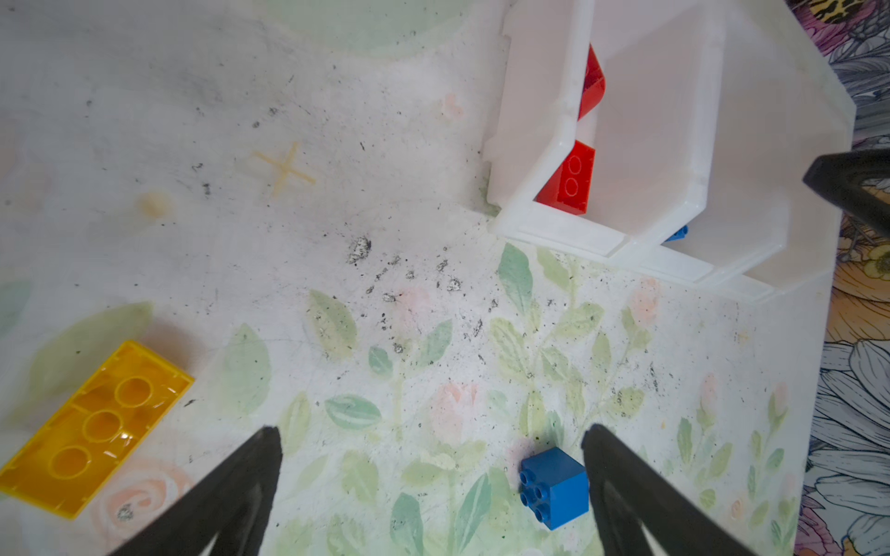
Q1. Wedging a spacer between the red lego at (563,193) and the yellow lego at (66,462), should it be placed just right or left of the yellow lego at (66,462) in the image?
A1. Right

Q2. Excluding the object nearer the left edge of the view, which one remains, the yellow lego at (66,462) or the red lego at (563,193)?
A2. The red lego

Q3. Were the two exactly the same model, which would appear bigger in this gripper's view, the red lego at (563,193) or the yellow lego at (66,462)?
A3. The yellow lego

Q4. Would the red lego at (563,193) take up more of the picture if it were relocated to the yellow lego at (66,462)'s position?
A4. Yes

